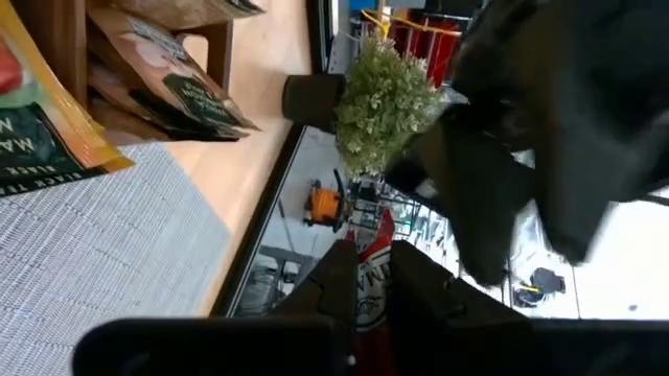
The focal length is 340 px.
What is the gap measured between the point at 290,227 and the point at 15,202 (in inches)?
133.04

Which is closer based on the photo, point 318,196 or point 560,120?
point 560,120

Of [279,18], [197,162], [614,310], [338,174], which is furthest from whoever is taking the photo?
[338,174]

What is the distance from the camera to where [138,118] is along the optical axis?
13.3 centimetres

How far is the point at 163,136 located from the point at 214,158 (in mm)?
202

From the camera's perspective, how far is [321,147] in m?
4.031

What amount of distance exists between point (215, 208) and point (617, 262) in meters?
3.840

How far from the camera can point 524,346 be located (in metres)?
0.037

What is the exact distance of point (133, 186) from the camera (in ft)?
0.758

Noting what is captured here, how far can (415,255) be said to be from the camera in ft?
0.294

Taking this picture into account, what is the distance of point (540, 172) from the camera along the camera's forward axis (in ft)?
0.303

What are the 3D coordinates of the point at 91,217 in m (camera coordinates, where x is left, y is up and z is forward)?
(0.147, -0.016, 0.201)

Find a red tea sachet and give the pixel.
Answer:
(372, 277)

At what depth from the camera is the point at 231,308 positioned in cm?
39.8

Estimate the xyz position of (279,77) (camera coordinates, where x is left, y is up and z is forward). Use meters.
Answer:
(0.076, 0.150, 0.450)

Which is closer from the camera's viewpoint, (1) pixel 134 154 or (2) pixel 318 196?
(1) pixel 134 154

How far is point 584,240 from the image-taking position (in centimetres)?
8.6

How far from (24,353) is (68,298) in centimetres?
3.1
